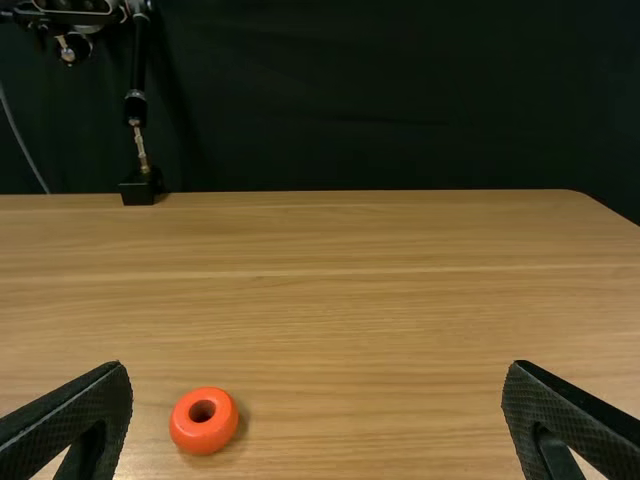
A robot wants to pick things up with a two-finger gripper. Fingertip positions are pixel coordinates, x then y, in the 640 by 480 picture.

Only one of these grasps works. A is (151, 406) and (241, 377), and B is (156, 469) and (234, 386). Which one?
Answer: B

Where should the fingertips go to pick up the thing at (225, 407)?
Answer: [[154, 445], [253, 411]]

